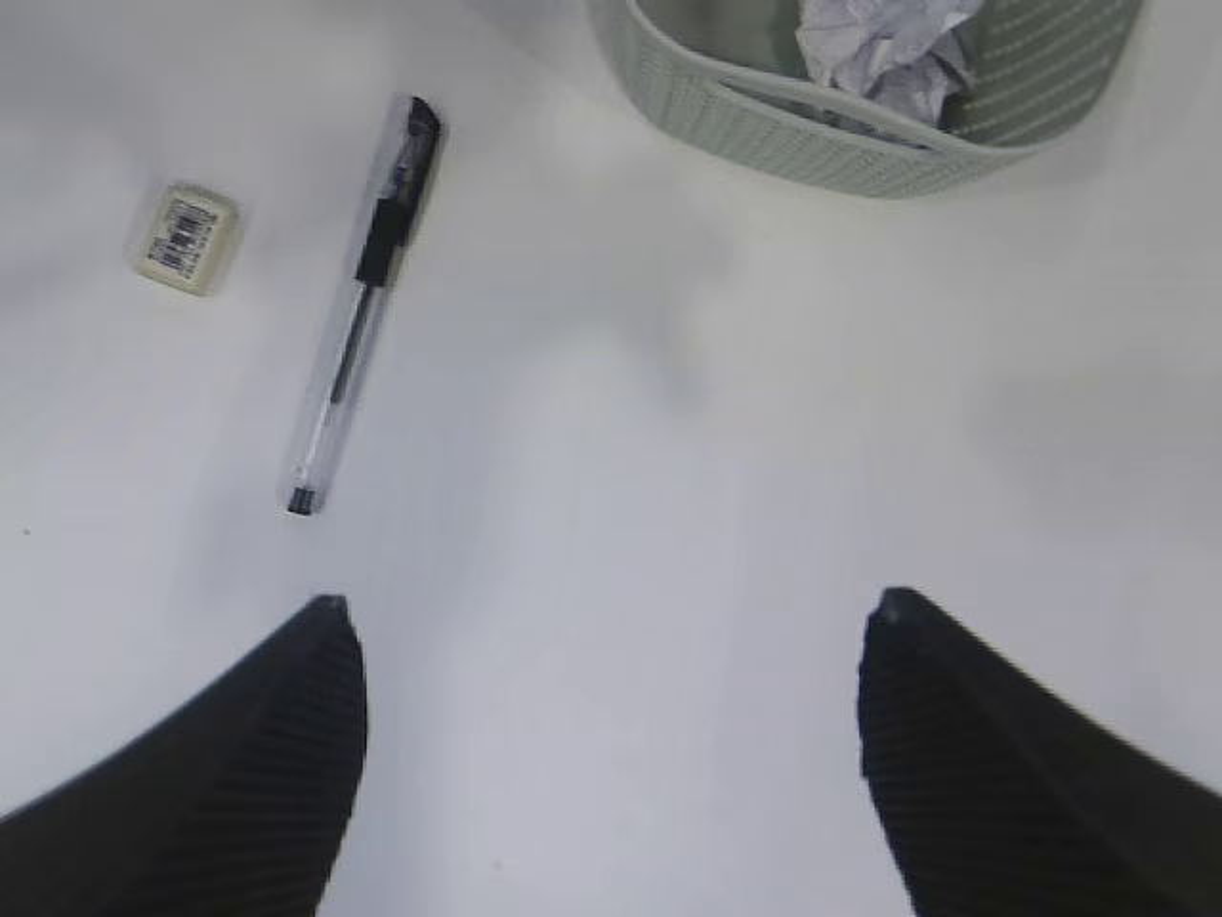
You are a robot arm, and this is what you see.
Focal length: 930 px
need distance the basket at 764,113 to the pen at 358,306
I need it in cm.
Approx. 15.3 cm
